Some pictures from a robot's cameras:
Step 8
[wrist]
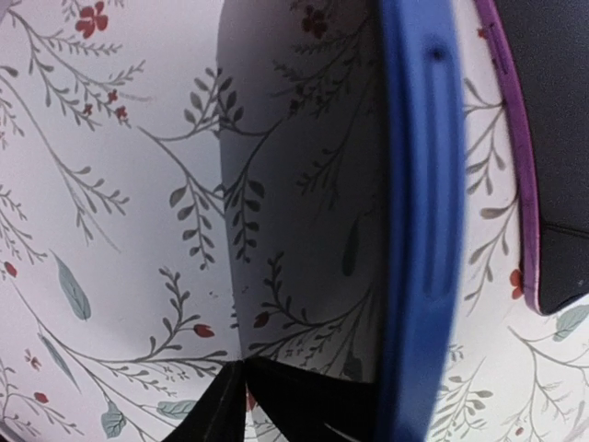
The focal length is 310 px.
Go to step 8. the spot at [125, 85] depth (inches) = 3.2
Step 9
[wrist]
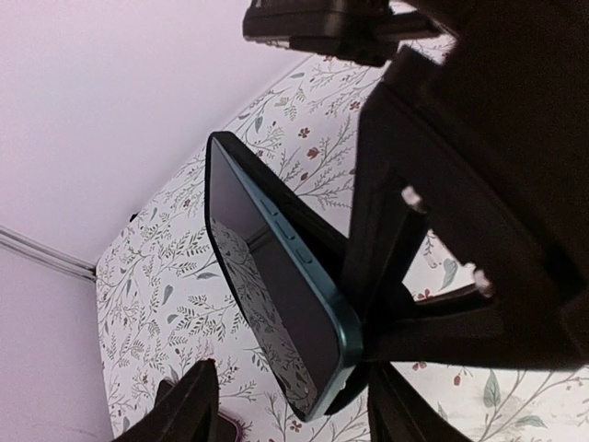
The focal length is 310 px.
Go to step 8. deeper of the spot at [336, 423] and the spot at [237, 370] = spot at [237, 370]
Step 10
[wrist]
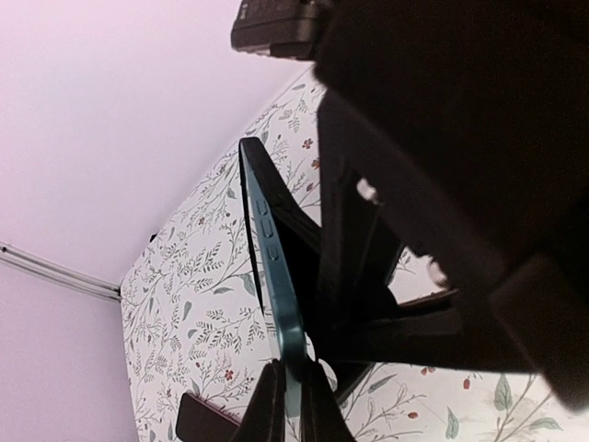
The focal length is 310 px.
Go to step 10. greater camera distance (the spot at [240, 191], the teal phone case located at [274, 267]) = spot at [240, 191]
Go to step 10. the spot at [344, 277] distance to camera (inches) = 3.2
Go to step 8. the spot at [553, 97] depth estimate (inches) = 2.9
